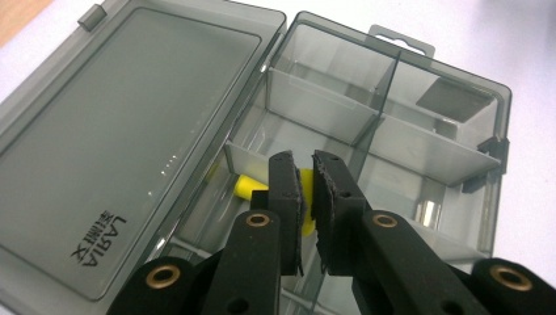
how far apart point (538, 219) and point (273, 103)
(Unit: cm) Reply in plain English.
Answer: Close to 18.1 cm.
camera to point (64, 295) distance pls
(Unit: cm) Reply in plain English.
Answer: Roughly 13.3 cm from the viewpoint.
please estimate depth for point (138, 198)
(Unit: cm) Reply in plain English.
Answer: Roughly 15.9 cm from the viewpoint.
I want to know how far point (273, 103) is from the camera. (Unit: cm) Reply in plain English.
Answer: Depth: 18.0 cm.
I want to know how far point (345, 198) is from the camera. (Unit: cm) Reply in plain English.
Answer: Its depth is about 7.8 cm.
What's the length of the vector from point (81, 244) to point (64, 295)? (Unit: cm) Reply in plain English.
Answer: Around 2.3 cm, point to point.
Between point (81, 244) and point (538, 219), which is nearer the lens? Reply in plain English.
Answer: Looks like point (81, 244).
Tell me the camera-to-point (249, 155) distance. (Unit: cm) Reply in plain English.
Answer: Estimated at 13.6 cm.
